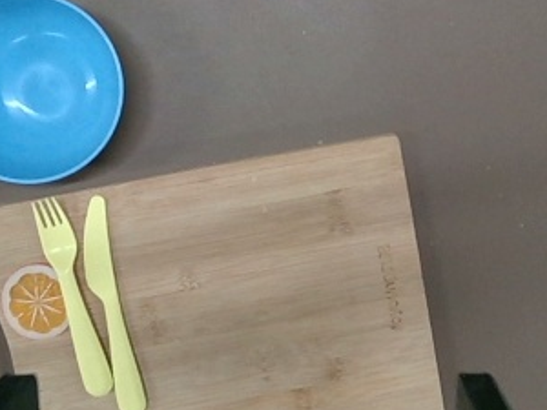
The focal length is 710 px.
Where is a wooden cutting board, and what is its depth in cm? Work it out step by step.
Location: (270, 270)
Edges: (11, 356), (421, 279)
Size in pixels = √((421 − 11)² + (356 − 279)²) = 417 px
True size ≈ 32.2 cm
Depth = focal length × true size ÷ size in pixels = 710 × 32.2 ÷ 417 = 54.8 cm
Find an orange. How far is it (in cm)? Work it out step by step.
Location: (30, 301)
Edges: (23, 268), (41, 337)
Size in pixels = √((41 − 23)² + (337 − 268)²) = 71 px
True size ≈ 5.5 cm
Depth = focal length × true size ÷ size in pixels = 710 × 5.5 ÷ 71 = 55.0 cm
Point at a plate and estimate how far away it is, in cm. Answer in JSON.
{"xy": [26, 88], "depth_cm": 53.2}
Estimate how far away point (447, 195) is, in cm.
56.4
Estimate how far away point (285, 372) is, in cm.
55.0
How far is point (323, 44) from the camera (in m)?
0.554
